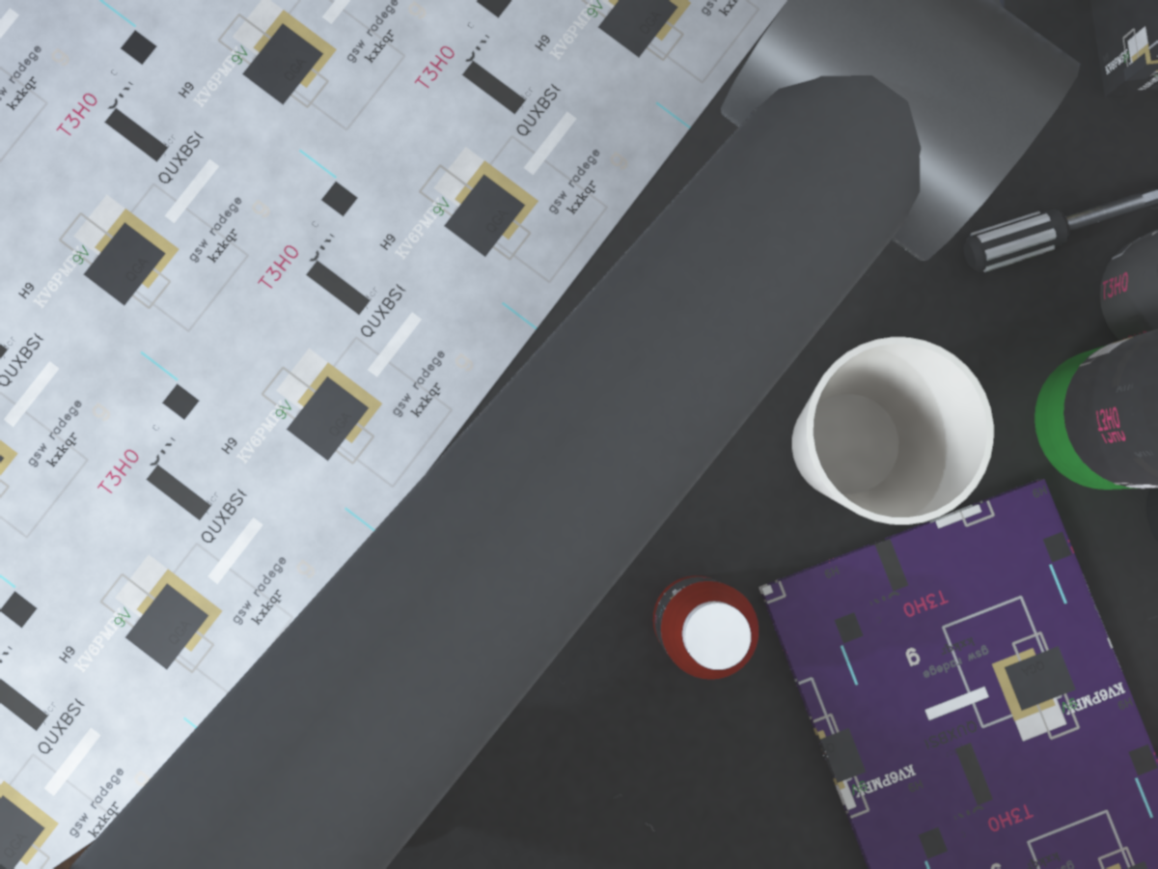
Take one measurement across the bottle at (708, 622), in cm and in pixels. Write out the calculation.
Physical span ≈ 4.5 cm
Opposite edges: (672, 659), (739, 592)
Span in pixels = √((739 - 672)² + (659 - 592)²) = 95 px
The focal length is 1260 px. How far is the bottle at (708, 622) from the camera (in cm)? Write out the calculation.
Distance from the camera = focal length × physical span / span in pixels = 1260 × 4.5 / 95 = 59.7 cm
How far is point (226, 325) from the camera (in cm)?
133.6
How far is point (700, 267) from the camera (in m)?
0.32
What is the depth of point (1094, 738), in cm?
66.3
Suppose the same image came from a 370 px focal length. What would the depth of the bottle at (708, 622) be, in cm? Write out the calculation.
Distance from the camera = focal length × physical span / span in pixels = 370 × 4.5 / 95 = 17.5 cm
